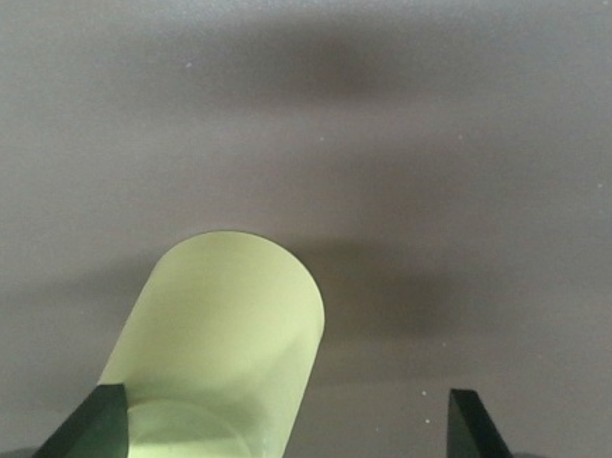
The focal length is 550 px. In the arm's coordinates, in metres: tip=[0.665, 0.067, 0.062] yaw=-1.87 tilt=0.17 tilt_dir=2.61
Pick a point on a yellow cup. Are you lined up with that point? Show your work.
Yellow cup: pixel (215, 353)
Spot straight below the gripper: (293, 402)
Offset right in the image: about -0.022 m
Offset up in the image: about 0.019 m
Image right, in the arm's axes = (cos(yaw), sin(yaw)) = (cos(-1.87), sin(-1.87)) = (-0.295, -0.956)
Image up, in the arm's axes = (-sin(yaw), cos(yaw)) = (0.956, -0.295)
Move = offset right * image right + offset up * image up = -0.022 * (-0.295, -0.956) + 0.019 * (0.956, -0.295) = (0.025, 0.015) m
New position = tip + move = (0.665, 0.067) + (0.025, 0.015) = (0.690, 0.082) m
Distance to move = sqrt(0.025^2 + 0.015^2) = 0.029 m
Lined up (within 0.02 m)? 0.029 >= 0.02, so no
